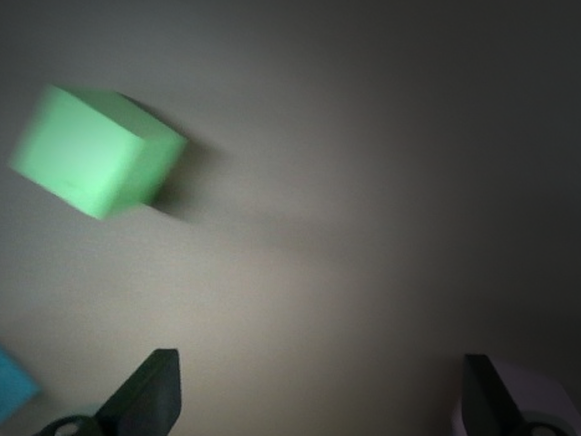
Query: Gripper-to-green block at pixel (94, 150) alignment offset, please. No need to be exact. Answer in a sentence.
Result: Relative to where the gripper currently aims, the green block at pixel (94, 150) lies 146 mm to the left and 79 mm up.
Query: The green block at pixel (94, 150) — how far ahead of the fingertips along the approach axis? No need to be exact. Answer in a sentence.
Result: The approach-axis offset between the TCP and the green block at pixel (94, 150) is 132 mm.
